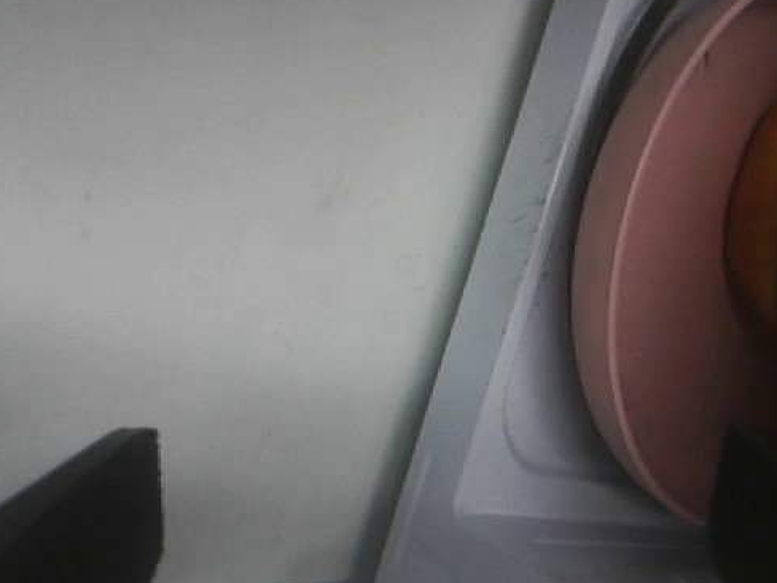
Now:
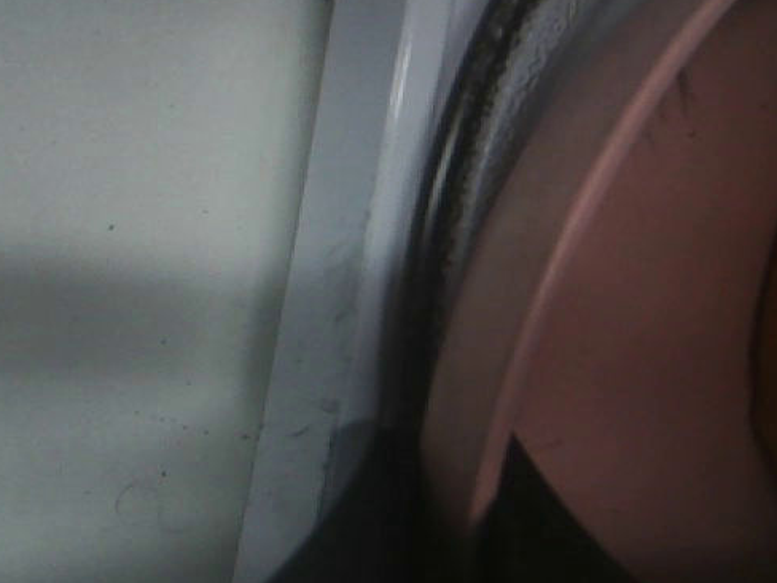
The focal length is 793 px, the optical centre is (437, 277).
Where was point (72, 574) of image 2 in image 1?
[372, 296]
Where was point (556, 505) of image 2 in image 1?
on the gripper
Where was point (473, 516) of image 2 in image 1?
on the gripper
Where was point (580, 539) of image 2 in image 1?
on the gripper
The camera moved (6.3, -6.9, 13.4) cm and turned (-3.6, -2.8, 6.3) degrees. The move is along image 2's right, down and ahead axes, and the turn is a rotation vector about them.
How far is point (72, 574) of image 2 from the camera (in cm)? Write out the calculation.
Same point in image 1: (372, 296)
Lens distortion: small
Corrected for the turn = (372, 296) rotated by (3.6, 2.8, -6.3) degrees = (411, 251)
Shift in x = 411 - 72 = 339 px
Pixels from centre = 411 - 437 = -26 px
Depth = (focal length * move right - pixels from centre * move ahead) / shift = (793 * 6.3 - (-26) * 13.4) / 339 = (4995.9 - (-348.4)) / 339 = 5344.3 / 339 = 15.8 cm
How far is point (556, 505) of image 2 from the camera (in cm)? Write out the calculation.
Same point in image 1: it moves with the camera, so can't triangulate
Estimated depth ≈ 9.2 cm
